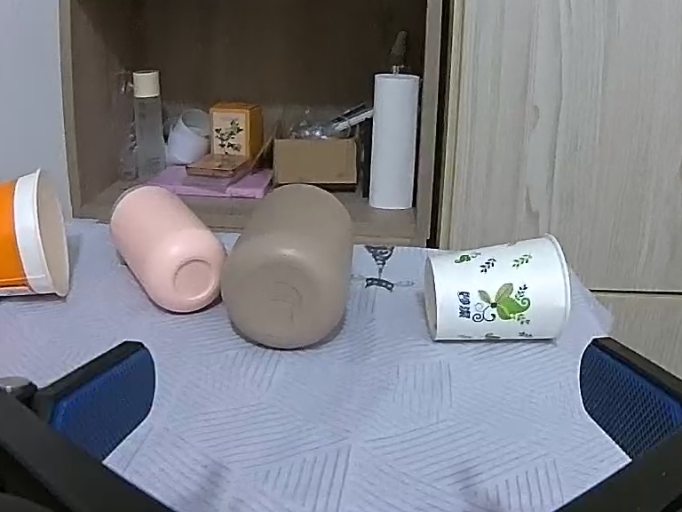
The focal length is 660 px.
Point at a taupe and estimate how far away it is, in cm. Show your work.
Position in the image: (289, 267)
Edges: (225, 260), (352, 274)
Apparent size = sqrt((352 - 225)^2 + (274 - 260)^2) = 128 px
Physical size: about 7.6 cm
Distance = focal length * physical size / apparent size = 660 * 7.6 / 128 = 39.2 cm
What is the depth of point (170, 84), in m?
1.08
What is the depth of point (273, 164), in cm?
94.4
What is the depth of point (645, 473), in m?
0.07
